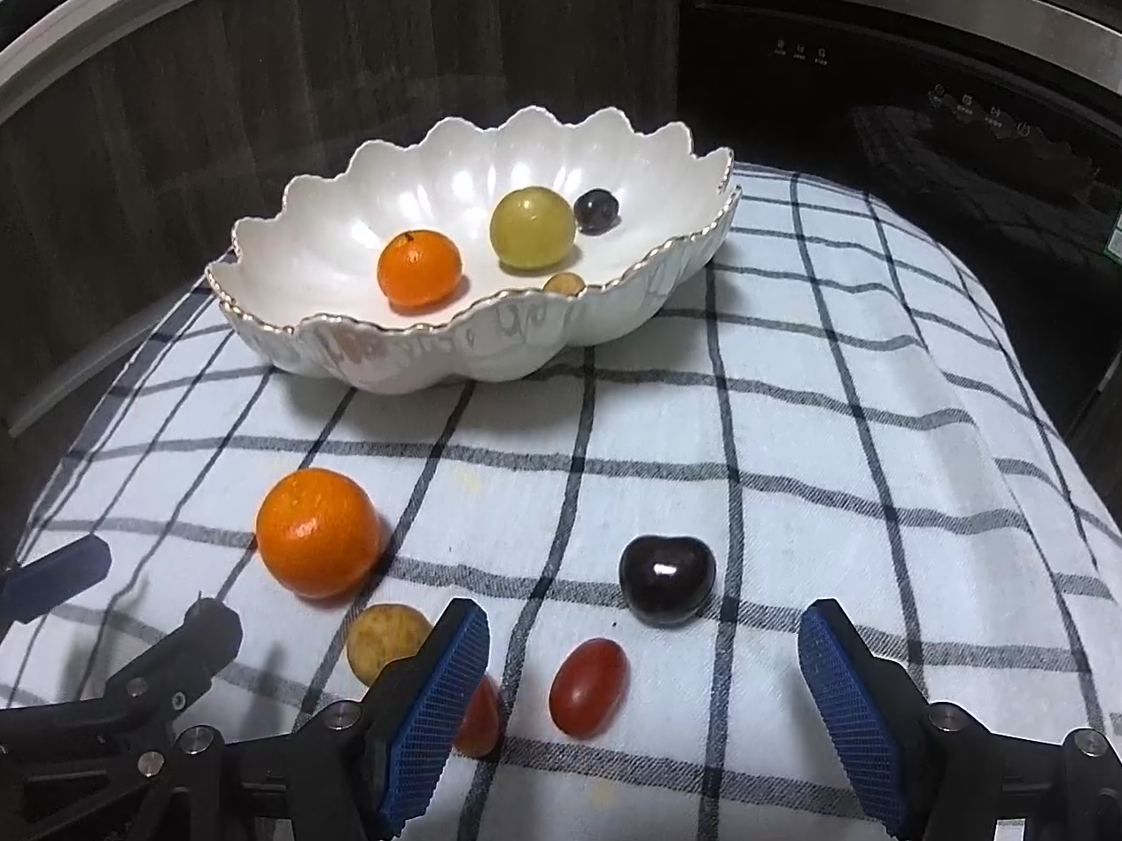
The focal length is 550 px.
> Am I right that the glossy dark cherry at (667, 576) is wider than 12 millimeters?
Yep
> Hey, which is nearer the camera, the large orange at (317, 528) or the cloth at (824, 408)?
large orange
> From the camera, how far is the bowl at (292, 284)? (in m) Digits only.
0.261
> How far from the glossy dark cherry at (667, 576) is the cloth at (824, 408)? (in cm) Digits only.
11.3
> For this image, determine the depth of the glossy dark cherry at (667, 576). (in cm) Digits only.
15.2
